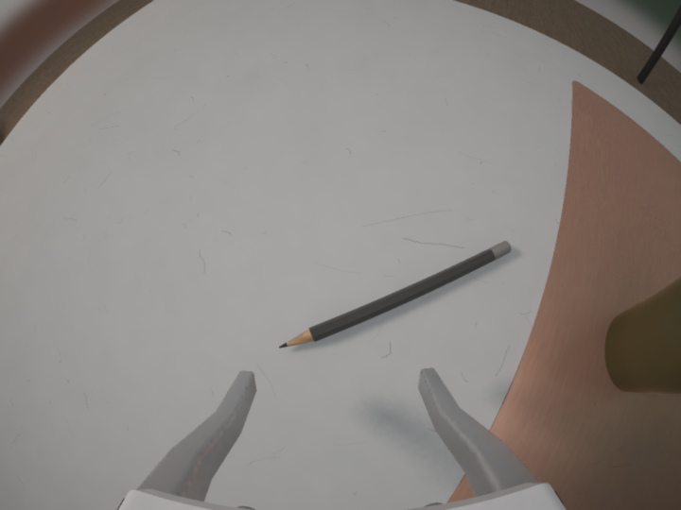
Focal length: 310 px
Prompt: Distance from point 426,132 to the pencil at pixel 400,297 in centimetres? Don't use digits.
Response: thirteen centimetres

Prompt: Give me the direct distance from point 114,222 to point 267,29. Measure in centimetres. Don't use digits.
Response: twenty-seven centimetres

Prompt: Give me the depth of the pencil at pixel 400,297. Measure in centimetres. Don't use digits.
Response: sixteen centimetres

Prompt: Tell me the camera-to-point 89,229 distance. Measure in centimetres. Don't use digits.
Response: nineteen centimetres

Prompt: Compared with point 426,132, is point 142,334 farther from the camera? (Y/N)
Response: N

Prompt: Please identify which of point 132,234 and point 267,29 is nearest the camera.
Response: point 132,234

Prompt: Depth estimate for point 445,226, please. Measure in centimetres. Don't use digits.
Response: eighteen centimetres

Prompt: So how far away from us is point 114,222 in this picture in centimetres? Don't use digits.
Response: nineteen centimetres

